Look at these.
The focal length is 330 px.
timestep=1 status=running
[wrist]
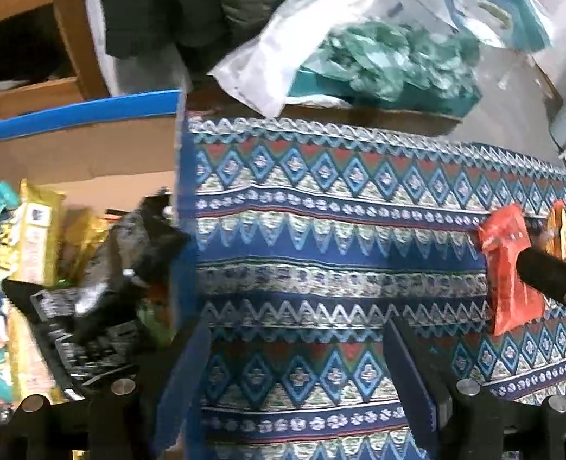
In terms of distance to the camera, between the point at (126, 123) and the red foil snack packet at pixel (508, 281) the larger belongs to the red foil snack packet at pixel (508, 281).
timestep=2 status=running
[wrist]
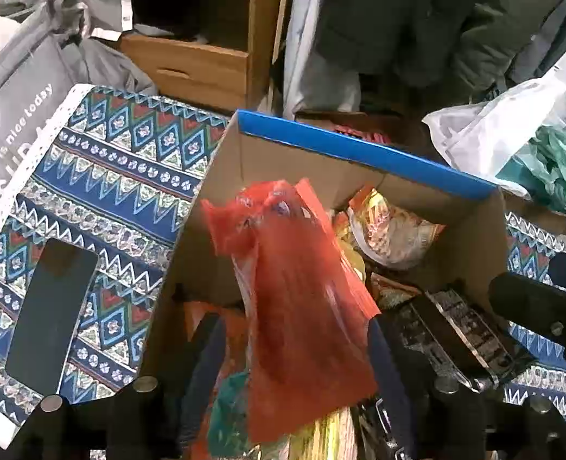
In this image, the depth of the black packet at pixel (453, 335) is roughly 19.1 cm.
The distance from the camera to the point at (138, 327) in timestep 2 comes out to 28.5 cm.
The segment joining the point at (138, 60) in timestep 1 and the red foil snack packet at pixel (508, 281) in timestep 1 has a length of 74.3 cm.
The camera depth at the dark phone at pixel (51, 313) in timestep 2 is 26.8 cm.
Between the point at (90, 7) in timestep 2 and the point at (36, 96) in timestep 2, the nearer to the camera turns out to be the point at (36, 96) in timestep 2.
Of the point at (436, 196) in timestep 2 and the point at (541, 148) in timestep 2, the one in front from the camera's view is the point at (436, 196) in timestep 2.
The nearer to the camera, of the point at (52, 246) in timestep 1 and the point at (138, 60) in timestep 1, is the point at (52, 246) in timestep 1.
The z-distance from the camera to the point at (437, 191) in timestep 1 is 36.4 cm.
